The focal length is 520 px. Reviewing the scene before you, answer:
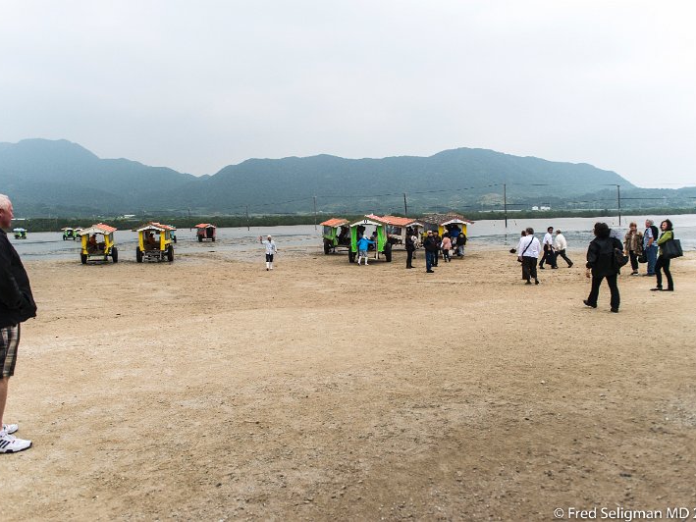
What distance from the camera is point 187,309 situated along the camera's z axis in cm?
1217

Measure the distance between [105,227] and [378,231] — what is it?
1543 centimetres

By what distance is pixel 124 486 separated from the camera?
11.8 feet

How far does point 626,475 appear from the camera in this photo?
3.59 m

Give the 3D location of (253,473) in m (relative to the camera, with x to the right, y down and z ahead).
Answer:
(-0.68, 1.54, 3.75)

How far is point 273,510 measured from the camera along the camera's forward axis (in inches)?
129

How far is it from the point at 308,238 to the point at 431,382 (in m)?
58.0

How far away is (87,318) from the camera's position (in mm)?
11096

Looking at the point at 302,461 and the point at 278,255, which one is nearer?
the point at 302,461

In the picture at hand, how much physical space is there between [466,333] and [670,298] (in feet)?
18.8

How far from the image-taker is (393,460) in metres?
3.89

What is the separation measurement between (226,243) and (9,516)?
169 feet

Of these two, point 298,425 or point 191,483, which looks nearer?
point 191,483

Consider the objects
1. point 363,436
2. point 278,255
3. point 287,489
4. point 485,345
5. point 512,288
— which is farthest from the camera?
point 278,255

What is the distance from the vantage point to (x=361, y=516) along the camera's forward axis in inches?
126

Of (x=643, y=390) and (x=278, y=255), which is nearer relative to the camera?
(x=643, y=390)

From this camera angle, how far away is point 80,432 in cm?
457

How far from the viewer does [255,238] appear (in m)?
66.2

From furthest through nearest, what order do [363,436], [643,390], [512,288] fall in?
[512,288]
[643,390]
[363,436]

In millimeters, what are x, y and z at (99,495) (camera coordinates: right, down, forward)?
(-1680, 1590, 3475)

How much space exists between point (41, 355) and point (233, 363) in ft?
9.94

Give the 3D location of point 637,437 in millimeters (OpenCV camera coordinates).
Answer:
(2288, 1394, 4190)

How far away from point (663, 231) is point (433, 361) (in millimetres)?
7800
